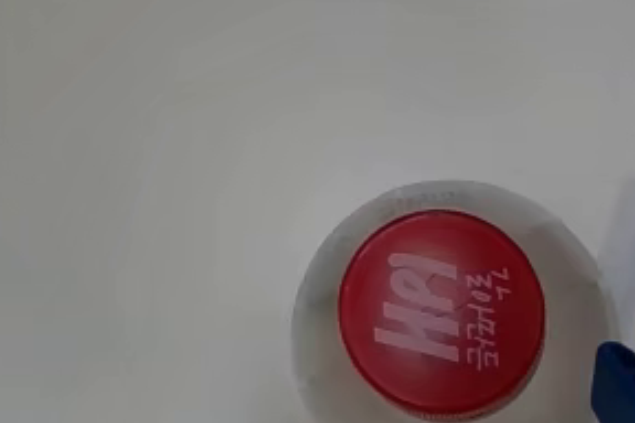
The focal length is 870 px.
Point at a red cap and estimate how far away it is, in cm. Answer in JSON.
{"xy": [457, 316], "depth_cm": 12.5}
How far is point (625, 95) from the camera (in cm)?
33.5
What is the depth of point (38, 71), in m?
0.394
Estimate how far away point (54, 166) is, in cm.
37.9
